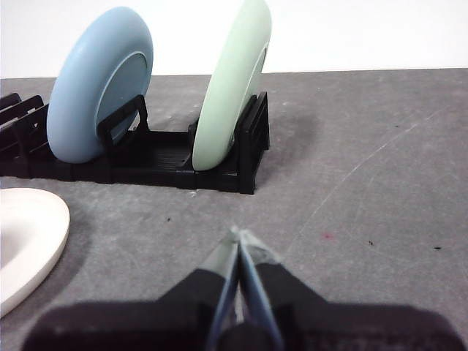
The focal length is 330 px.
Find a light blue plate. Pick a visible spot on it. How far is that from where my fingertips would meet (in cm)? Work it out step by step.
Where the fingertips would meet: pixel (239, 238), depth ≈ 13.4 cm
Light blue plate: pixel (106, 69), depth ≈ 33.7 cm
Forward = object depth - fingertip depth = 33.7 - 13.4 = 20.3 cm
Right of the fingertips ≈ -13.6 cm
Down from the fingertips ≈ -13.3 cm
Distance = √(forward² + right² + down²) = √(20.3² + (-13.6)² + (-13.3)²) = 27.8 cm
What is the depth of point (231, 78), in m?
0.28
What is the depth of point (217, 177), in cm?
37.2
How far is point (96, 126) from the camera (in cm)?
37.2
